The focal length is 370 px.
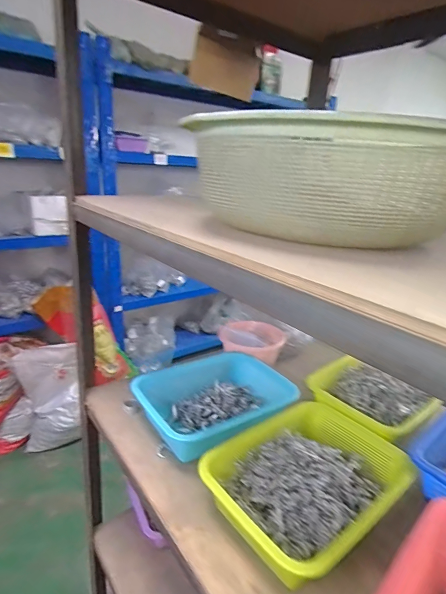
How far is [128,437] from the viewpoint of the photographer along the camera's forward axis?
2.056 ft

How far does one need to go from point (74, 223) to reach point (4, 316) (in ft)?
4.426

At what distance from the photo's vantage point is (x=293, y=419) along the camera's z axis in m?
0.612

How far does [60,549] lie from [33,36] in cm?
257.0

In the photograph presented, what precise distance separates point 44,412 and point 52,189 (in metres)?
1.080

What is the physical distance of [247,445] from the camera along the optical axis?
21.70 inches

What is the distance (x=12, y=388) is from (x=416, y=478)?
169.6cm

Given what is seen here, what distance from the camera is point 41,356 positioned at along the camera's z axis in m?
1.705

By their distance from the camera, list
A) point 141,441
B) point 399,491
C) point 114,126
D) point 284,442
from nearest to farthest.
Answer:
point 399,491
point 284,442
point 141,441
point 114,126

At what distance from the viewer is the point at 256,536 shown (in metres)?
0.402

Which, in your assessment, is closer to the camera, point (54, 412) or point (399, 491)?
point (399, 491)

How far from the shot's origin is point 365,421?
2.100 ft

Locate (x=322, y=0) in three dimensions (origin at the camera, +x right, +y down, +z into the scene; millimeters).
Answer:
(242, -725, 895)

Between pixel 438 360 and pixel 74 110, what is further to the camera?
pixel 74 110

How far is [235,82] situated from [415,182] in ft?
2.602

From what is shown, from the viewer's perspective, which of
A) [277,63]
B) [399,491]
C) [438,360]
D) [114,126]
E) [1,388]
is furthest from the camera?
[277,63]

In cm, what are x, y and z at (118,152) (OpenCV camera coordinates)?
(-53.4, -73.8, 186.3)

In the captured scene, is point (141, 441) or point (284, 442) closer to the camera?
point (284, 442)

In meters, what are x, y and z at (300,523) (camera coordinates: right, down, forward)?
(0.093, 0.275, 0.444)

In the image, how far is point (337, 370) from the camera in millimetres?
742

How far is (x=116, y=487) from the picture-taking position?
1795 mm

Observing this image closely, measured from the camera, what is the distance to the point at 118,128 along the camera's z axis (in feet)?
6.183

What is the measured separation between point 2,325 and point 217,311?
55.37 inches
